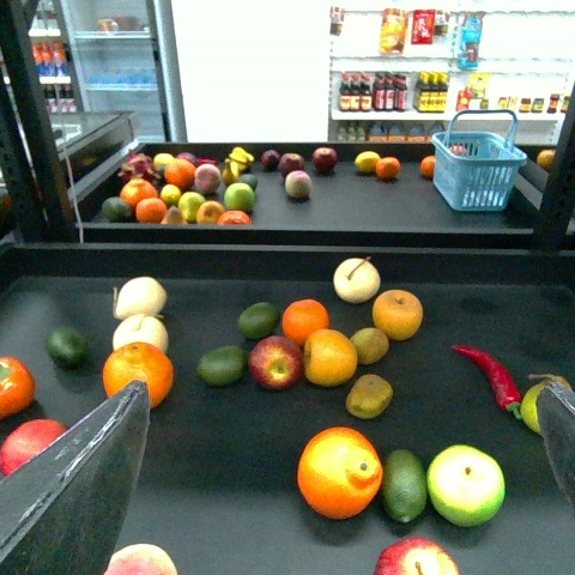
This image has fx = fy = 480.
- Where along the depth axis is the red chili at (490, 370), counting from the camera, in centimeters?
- ~72.9 cm
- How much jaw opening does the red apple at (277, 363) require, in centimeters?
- ~7.9 cm
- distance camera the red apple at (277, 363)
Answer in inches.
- ~27.0 in
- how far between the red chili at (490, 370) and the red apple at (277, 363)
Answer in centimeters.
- ~32.8 cm
